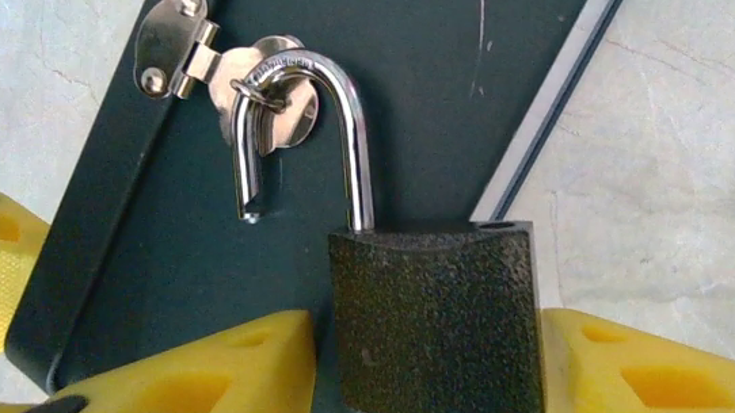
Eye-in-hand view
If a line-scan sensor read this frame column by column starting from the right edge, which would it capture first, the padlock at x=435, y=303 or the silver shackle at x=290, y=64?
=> the padlock
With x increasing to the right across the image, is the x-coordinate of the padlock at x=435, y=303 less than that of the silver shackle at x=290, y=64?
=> no
